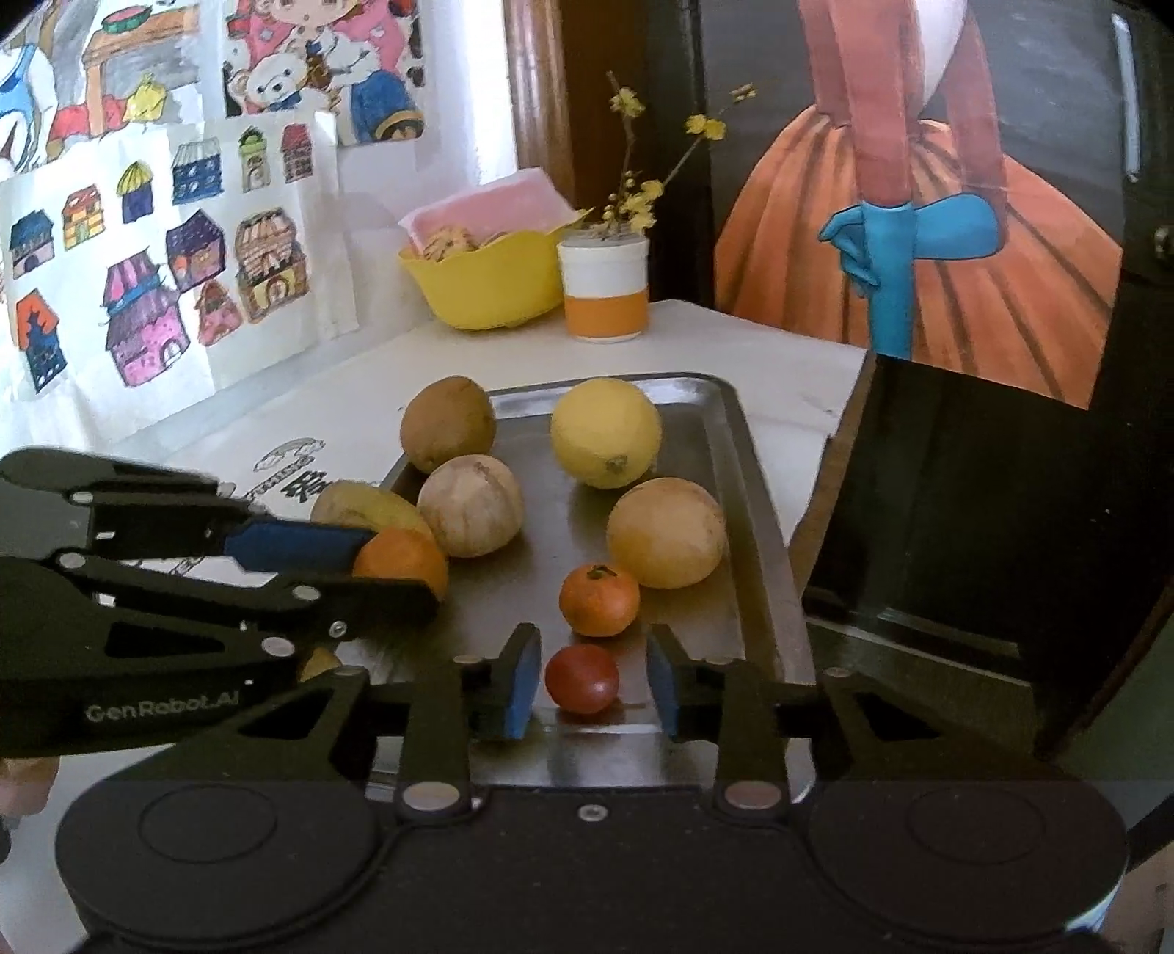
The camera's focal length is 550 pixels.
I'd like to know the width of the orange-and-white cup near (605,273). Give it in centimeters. 7.8cm
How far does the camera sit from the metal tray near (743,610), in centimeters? 20.3cm
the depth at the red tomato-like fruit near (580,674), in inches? 6.7in
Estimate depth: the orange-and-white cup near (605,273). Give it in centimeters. 46.0cm
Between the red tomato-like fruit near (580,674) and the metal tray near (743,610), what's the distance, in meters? 0.071m
